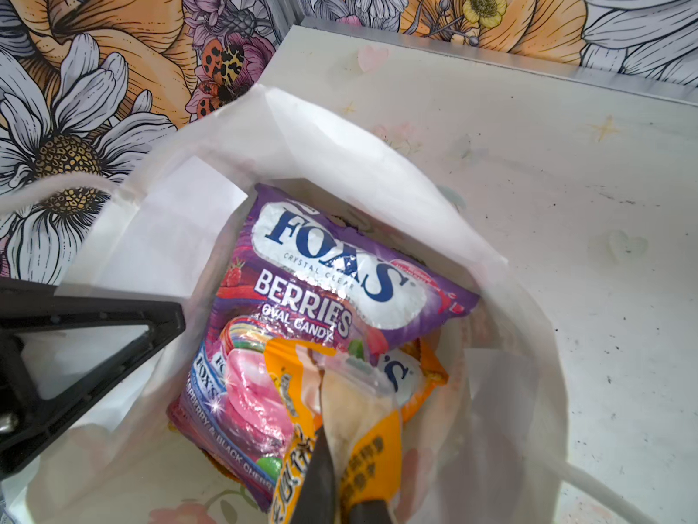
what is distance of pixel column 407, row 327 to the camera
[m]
0.126 meters

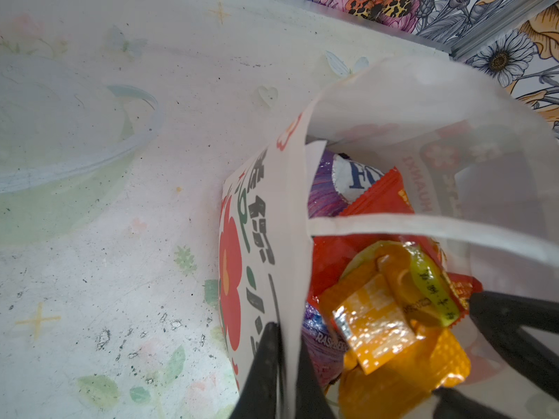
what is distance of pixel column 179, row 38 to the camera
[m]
0.329 meters

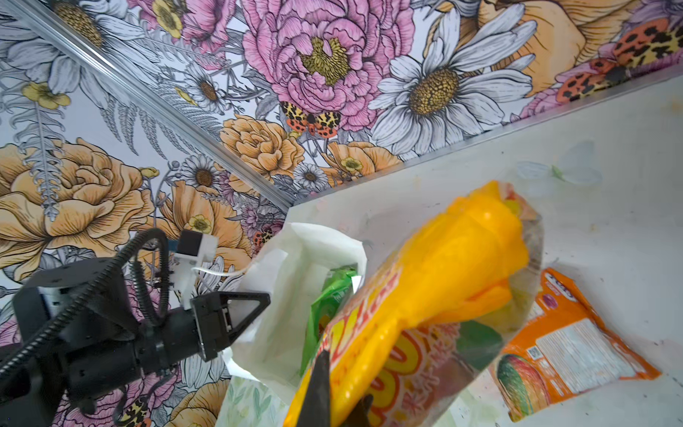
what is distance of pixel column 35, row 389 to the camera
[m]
0.186 meters

